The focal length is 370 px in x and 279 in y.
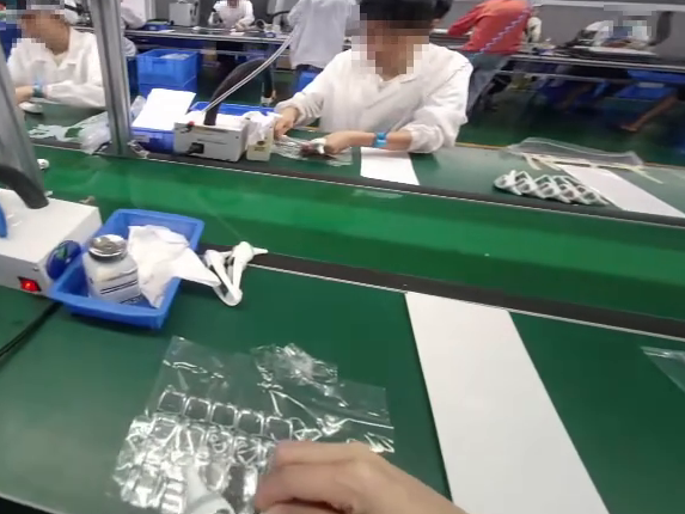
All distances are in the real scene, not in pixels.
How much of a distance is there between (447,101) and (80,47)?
1.119m

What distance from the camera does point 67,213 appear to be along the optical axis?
1.286 ft

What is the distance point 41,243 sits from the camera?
0.349 metres

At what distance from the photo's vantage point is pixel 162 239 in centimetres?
49.2

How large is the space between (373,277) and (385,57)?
77.8 centimetres

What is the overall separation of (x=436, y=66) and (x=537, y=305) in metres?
0.821

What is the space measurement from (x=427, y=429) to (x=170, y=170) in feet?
2.398

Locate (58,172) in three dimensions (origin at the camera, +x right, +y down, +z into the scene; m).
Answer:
(-0.965, -0.363, 1.042)

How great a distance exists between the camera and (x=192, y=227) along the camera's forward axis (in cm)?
50.0

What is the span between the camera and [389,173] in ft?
3.074

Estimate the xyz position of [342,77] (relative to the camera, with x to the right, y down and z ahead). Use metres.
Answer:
(0.020, -0.680, 1.041)

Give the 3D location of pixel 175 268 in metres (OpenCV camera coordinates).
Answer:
(-0.201, 0.026, 0.445)

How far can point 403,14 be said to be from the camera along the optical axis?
797 millimetres

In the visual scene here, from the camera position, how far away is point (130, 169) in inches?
30.37

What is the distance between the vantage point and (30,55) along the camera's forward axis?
2.731 ft

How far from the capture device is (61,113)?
2.891 ft
